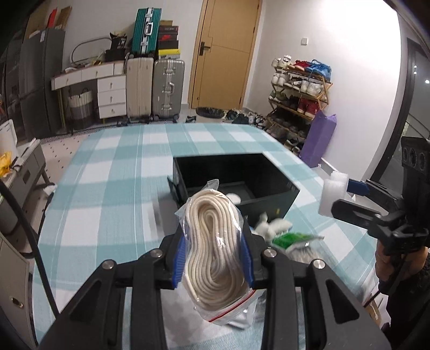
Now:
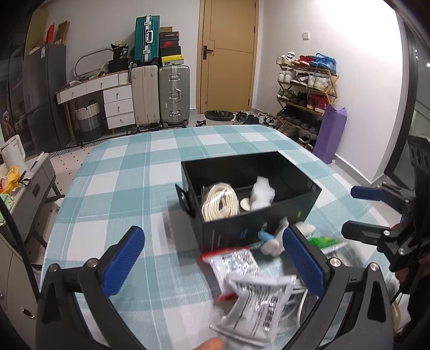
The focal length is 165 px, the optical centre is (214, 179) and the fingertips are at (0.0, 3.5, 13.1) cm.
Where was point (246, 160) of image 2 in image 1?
[233, 159]
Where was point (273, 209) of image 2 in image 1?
[254, 204]
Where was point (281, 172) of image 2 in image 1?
[264, 172]
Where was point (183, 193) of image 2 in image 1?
[173, 186]
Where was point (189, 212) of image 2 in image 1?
[178, 202]
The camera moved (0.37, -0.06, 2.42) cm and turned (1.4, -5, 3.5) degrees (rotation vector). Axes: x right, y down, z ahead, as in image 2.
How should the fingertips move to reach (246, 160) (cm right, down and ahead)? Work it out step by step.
In image 1: (233, 159)
Lens distortion: small
Corrected for the turn = (233, 159) rotated by (-1.4, 5, -3.5) degrees = (247, 161)
Shift in x = 247 - 246 = 1 px, too small to triangulate
Estimated depth: about 26.9 cm
Right of the camera = (x - centre x) * depth / focal length = (246 - 214) * 26.9 / 165 = 5.2 cm
Down from the camera = (y - centre y) * depth / focal length = (160 - 179) * 26.9 / 165 = -3.1 cm
From the fingertips = (right, down, depth) - fingertips = (5.2, -3.1, 26.9) - (0.0, 3.5, 13.1) = (5.2, -6.6, 13.8) cm
Between the fingers? no
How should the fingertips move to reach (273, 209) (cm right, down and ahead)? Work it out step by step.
In image 1: (254, 204)
Lens distortion: small
Corrected for the turn = (254, 204) rotated by (-1.4, 5, -3.5) degrees = (271, 206)
Shift in y = 206 - 209 = -3 px, too small to triangulate
Estimated depth: about 17.4 cm
Right of the camera: about 6.7 cm
Down from the camera: about 3.3 cm
From the fingertips = (right, down, depth) - fingertips = (6.7, 3.3, 17.4) - (0.0, 3.5, 13.1) = (6.7, -0.2, 4.3) cm
Between the fingers? no
